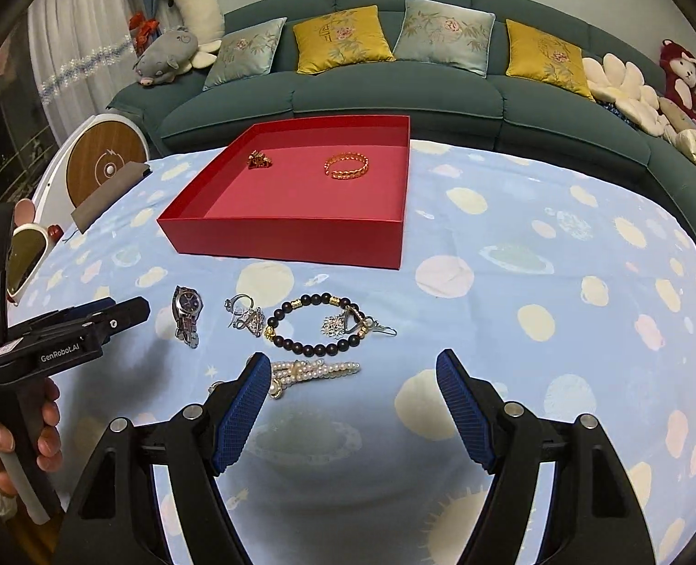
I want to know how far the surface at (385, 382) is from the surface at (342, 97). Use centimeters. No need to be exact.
89 cm.
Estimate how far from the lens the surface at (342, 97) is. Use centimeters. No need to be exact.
77 cm.
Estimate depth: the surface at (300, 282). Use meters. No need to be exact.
0.23 m.
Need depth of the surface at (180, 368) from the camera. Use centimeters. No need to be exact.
19 cm.
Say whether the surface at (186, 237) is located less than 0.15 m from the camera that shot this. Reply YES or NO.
NO.
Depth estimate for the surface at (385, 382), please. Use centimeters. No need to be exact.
17 cm.
